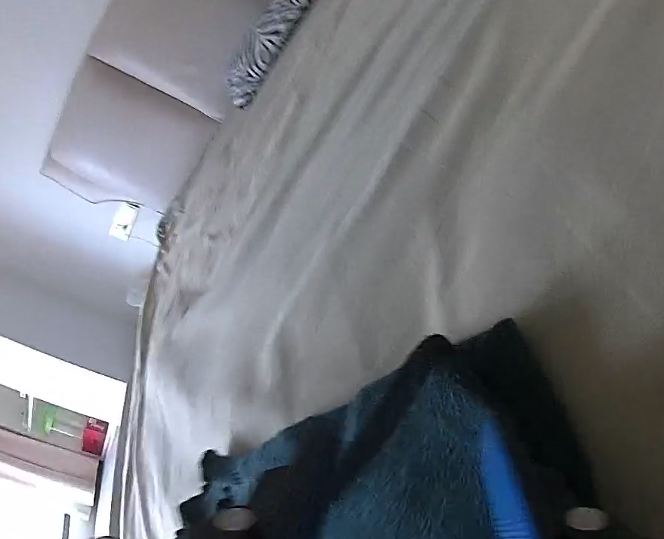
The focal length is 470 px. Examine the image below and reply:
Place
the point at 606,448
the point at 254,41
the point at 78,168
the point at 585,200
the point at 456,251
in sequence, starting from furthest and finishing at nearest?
1. the point at 78,168
2. the point at 254,41
3. the point at 456,251
4. the point at 585,200
5. the point at 606,448

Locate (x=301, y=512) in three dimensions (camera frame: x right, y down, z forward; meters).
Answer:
(-0.008, 0.048, 0.086)

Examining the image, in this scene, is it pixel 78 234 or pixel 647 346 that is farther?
pixel 78 234

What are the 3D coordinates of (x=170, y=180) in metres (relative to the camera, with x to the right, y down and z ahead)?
(-0.637, -0.351, 1.743)

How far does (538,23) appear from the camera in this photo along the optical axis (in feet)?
0.573

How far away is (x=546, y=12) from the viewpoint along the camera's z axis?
17.2cm

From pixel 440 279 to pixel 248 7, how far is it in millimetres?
1527

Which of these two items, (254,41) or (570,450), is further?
(254,41)

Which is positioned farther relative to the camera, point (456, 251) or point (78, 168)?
point (78, 168)

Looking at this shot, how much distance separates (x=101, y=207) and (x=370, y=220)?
2.121m

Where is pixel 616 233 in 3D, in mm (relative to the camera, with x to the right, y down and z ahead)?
(72, -11, 104)

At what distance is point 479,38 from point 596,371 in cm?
18.9

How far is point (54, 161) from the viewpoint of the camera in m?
1.808

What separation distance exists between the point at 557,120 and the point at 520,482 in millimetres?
119

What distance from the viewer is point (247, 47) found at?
1.248 m

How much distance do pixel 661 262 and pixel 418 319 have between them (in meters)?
0.092

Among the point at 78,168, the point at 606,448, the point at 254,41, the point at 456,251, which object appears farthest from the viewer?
the point at 78,168

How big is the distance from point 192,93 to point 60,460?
2114 millimetres

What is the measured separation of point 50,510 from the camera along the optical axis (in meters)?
2.260

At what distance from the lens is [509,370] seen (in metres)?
0.119

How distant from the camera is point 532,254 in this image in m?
0.129

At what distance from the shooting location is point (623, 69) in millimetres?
121

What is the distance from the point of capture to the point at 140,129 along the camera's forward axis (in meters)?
1.633
